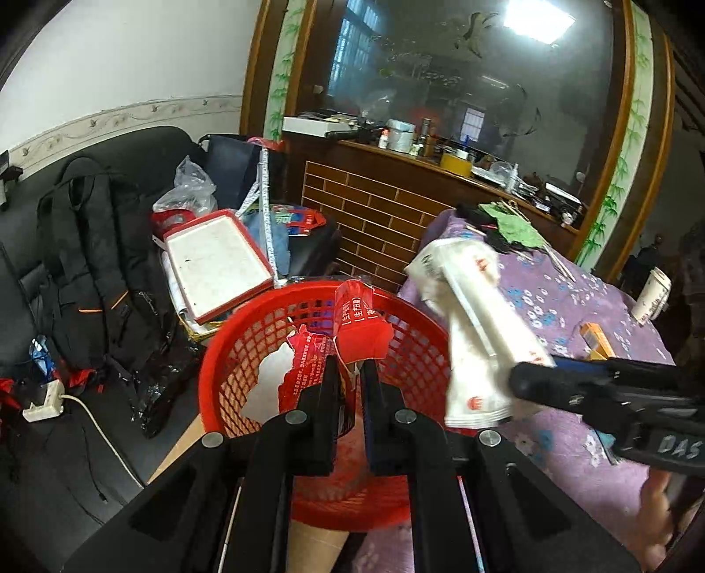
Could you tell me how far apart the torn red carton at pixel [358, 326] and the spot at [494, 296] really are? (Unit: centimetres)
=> Estimated: 7.9 cm.
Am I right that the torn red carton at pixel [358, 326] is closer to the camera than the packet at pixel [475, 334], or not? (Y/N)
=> Y
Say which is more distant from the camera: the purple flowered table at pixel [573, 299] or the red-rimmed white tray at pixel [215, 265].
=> The red-rimmed white tray is deeper.
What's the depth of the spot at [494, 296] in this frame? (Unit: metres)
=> 0.134 m.
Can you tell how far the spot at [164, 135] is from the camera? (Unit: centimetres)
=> Roughly 69.0 cm from the viewpoint.
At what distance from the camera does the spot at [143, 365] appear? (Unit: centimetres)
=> Somewhere near 46.7 cm.
